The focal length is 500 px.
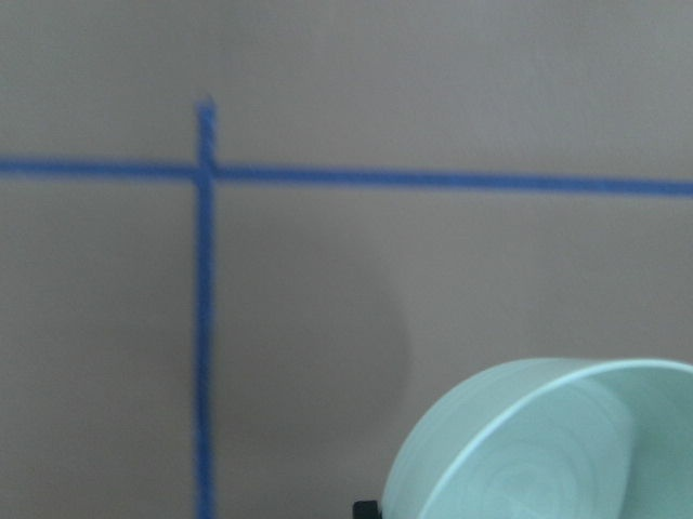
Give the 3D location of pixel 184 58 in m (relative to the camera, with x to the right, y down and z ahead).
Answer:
(-0.093, -0.117, 0.289)

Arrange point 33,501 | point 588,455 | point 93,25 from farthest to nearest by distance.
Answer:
point 93,25 > point 33,501 > point 588,455

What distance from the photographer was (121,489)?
0.26m

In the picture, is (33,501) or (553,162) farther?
(553,162)

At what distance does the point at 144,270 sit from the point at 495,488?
0.665 ft

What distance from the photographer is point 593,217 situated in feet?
0.99

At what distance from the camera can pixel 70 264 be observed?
0.889 ft

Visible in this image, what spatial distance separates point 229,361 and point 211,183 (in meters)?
0.10

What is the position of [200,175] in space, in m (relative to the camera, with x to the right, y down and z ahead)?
(-0.082, -0.049, 0.282)

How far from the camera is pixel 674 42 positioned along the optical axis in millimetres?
319

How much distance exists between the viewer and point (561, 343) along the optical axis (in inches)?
11.38

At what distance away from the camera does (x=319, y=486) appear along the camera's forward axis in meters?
0.27

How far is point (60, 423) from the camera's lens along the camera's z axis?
262 mm

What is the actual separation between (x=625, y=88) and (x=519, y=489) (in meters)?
0.25

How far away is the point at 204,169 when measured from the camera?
0.927ft

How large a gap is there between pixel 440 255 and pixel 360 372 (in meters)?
0.08

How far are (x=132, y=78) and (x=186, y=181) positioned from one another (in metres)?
0.07

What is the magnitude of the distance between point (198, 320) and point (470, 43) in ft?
0.75

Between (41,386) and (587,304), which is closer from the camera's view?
(41,386)

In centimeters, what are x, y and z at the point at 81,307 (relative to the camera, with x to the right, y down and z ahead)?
(-14.2, 2.4, 26.9)

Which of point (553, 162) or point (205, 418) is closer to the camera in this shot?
point (205, 418)

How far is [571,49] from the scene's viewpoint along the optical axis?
0.31m

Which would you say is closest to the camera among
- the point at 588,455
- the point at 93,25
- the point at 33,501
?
the point at 588,455
